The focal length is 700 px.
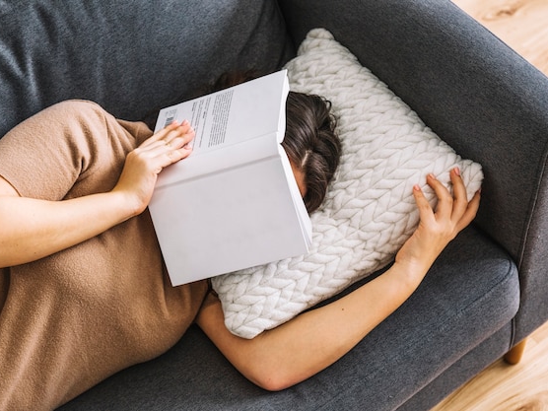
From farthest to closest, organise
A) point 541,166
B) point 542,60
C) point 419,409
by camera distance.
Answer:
point 542,60
point 419,409
point 541,166

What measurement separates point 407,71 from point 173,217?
1.61 feet

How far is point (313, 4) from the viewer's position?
1411 mm

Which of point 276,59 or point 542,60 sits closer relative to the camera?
point 276,59

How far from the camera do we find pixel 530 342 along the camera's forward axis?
151cm

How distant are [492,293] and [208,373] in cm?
49

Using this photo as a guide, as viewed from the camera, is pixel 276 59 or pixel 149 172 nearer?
pixel 149 172

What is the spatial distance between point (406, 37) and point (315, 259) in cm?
42

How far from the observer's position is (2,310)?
3.68 ft

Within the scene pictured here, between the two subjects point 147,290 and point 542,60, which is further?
point 542,60

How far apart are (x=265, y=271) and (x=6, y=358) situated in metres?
0.44

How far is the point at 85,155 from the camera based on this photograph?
1.13 meters

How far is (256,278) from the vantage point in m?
1.16

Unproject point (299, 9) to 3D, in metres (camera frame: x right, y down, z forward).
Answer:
(0.05, -0.41, 1.46)

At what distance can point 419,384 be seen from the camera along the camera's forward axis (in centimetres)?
117

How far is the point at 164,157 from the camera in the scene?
3.71 ft

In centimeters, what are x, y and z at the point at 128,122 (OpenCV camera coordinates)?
(-26, -15, 127)

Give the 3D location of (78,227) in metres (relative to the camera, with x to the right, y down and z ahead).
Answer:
(-0.31, 0.03, 1.09)

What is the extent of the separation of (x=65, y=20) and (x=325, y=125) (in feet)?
1.62

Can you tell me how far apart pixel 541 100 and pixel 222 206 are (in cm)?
52

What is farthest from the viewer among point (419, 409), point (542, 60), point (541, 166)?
point (542, 60)

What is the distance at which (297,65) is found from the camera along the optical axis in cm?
137

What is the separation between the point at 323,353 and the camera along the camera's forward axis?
111cm
